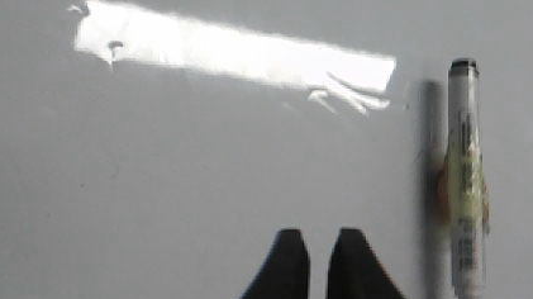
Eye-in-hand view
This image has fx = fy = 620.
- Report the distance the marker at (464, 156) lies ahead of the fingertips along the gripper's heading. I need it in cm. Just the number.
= 16.5
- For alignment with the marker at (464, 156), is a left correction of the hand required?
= No.
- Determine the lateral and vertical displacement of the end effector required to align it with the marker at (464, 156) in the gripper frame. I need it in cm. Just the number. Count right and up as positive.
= (6.9, -5.6)
